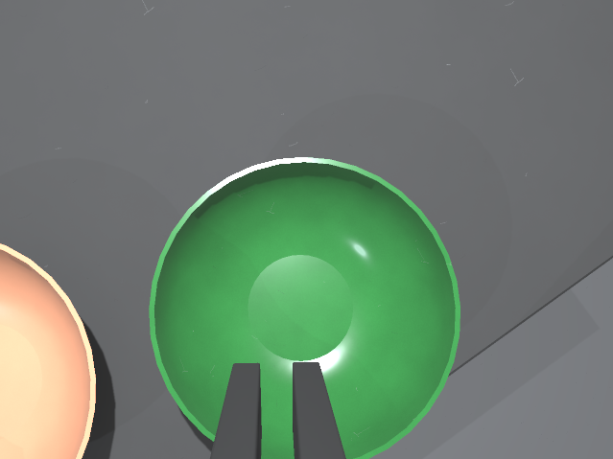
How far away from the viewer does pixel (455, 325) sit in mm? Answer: 304 mm
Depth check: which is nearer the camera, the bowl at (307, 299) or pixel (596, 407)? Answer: the bowl at (307, 299)
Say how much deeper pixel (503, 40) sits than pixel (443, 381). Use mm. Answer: 98 mm
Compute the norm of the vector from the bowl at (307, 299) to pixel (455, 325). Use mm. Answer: 101 mm
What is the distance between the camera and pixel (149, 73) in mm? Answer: 377 mm
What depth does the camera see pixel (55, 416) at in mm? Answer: 331 mm
